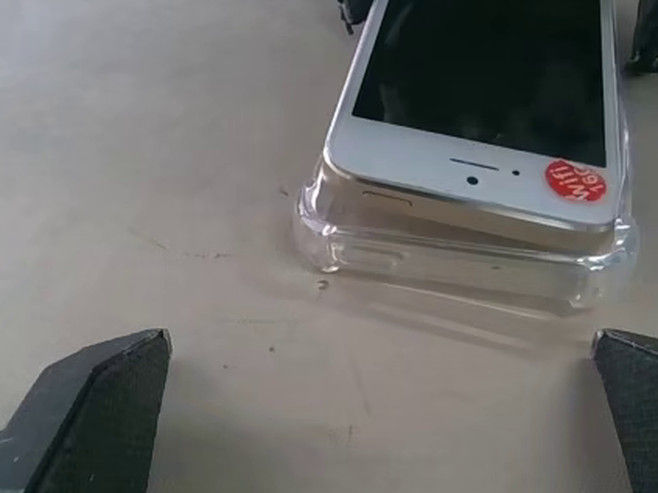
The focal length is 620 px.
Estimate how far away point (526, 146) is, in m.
0.115
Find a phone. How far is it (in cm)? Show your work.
Location: (478, 122)
Opposite edges: (341, 100), (618, 100)
Size in the image = 618 - 341 = 277 px
True size ~ 5.6 cm
Distance = focal length * true size / size in the image = 620 * 5.6 / 277 = 12.5 cm
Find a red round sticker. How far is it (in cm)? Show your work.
Location: (576, 184)
Opposite edges: (545, 173), (606, 192)
Size in the image = sqrt((606 - 545)**2 + (192 - 173)**2) = 64 px
True size ~ 1.1 cm
Distance = focal length * true size / size in the image = 620 * 1.1 / 64 = 10.7 cm
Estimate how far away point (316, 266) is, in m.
0.119
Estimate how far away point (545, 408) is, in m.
0.104
